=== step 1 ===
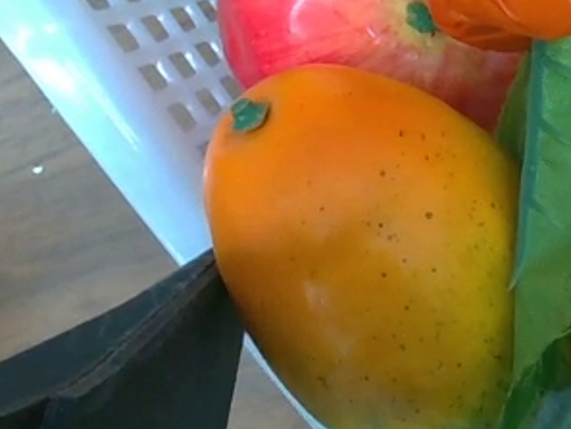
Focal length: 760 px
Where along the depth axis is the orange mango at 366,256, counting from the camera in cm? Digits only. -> 10.9
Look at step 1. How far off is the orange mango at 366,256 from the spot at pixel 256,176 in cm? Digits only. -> 2.1
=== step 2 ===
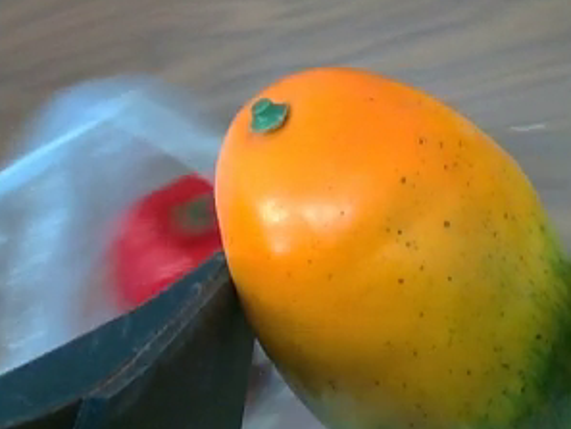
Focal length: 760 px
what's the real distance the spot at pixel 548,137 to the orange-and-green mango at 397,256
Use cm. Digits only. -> 28.6
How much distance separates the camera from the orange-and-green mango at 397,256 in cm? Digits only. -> 10.9
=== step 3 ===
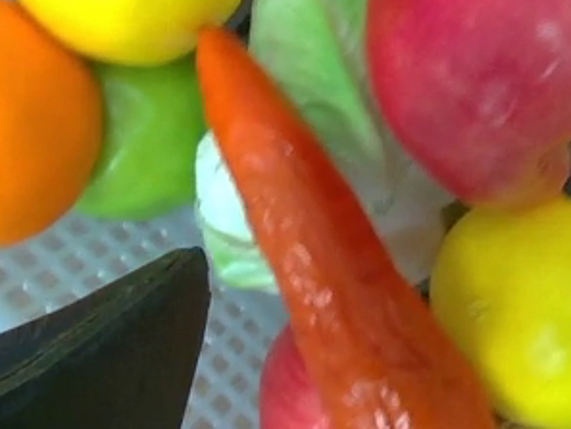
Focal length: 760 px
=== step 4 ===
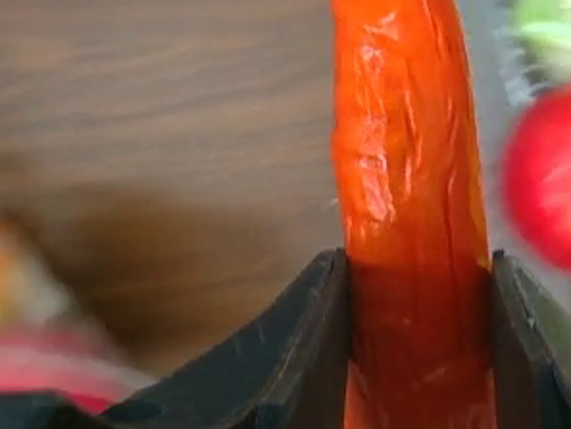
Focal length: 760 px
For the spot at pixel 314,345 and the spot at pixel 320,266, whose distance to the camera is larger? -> spot at pixel 320,266
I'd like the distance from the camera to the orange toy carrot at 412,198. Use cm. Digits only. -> 13.4
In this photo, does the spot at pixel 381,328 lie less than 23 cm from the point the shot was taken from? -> yep
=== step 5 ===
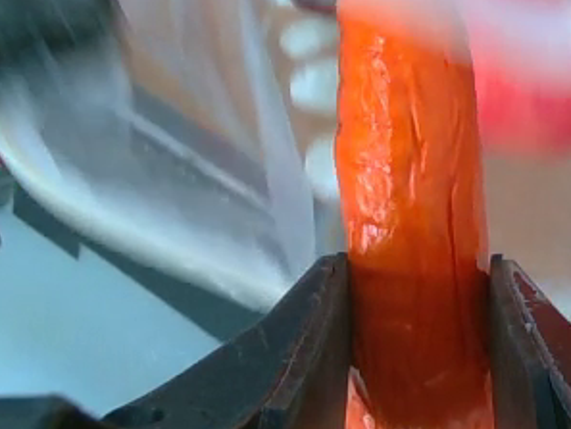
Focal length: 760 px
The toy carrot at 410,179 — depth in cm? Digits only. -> 13.2
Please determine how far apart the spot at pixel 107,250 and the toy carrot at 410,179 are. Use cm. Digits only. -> 46.6
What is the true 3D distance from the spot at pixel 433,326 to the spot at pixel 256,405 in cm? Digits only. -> 6.5
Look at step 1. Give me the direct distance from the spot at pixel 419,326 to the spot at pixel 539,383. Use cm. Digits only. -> 2.3
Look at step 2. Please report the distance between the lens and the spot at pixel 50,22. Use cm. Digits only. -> 55.5
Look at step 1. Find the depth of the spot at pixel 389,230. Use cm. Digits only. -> 10.9
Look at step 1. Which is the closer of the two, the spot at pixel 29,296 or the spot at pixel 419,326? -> spot at pixel 419,326
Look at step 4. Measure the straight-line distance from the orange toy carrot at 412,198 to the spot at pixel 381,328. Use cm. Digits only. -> 2.4
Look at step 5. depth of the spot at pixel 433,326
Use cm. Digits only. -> 13.5
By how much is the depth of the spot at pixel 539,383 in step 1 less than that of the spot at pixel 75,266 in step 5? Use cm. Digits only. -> 49.3
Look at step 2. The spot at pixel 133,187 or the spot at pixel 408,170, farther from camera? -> spot at pixel 133,187
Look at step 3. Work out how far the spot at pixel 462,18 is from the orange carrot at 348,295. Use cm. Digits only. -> 7.5
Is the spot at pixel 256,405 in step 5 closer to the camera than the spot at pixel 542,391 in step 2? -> yep
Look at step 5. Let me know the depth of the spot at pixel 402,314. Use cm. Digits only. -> 13.5
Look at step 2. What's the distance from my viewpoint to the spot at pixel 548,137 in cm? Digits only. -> 36.7
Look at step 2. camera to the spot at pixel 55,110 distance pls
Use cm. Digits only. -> 55.3
